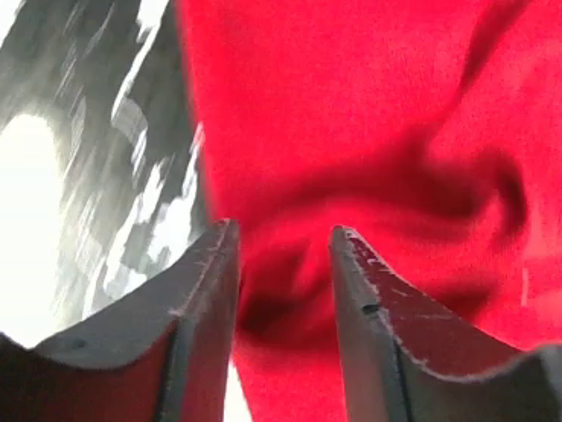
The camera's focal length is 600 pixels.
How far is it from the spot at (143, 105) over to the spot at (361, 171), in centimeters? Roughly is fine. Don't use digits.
seven centimetres

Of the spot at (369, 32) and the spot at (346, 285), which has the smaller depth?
the spot at (346, 285)

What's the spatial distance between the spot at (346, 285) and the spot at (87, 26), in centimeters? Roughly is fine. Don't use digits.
twelve centimetres

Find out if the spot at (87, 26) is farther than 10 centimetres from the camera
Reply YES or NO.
YES

